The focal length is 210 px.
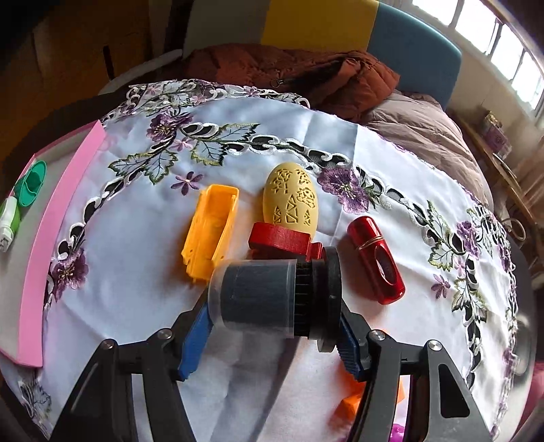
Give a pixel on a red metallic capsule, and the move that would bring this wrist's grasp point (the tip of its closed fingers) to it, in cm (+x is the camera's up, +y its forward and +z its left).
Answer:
(376, 258), offset (2.1, 1.2, -7.7)

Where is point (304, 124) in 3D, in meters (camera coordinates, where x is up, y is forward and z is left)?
(0.146, 0.239, -0.044)

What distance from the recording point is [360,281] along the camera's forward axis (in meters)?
0.151

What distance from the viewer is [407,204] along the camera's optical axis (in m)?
0.198

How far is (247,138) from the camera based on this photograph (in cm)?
21.0

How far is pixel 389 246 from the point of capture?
6.67 inches

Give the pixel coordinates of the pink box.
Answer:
(51, 221)

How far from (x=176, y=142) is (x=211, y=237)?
0.136m

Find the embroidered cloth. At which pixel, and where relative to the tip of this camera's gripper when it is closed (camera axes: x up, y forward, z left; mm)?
[136, 272], offset (11, -1, 99)

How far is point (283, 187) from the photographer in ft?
0.498

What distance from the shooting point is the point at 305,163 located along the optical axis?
20.3 cm

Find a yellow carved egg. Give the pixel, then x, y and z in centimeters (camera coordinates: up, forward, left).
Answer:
(291,201), at (2.6, 14.7, -1.4)

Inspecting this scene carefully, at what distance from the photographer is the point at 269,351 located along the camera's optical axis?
0.119m

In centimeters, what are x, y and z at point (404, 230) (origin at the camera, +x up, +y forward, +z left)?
(0.8, 18.1, -13.6)

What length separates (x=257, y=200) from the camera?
172 mm

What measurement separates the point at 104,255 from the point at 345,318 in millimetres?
174

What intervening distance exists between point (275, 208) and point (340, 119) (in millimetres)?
222

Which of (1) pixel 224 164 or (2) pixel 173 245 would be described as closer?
(2) pixel 173 245

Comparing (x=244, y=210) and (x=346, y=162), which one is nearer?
(x=244, y=210)

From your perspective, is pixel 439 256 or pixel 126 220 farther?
pixel 439 256

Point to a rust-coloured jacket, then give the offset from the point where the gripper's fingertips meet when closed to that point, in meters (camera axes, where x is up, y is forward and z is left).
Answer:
(306, 75), offset (0.439, 0.268, -0.087)

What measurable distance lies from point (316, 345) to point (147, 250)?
139 millimetres
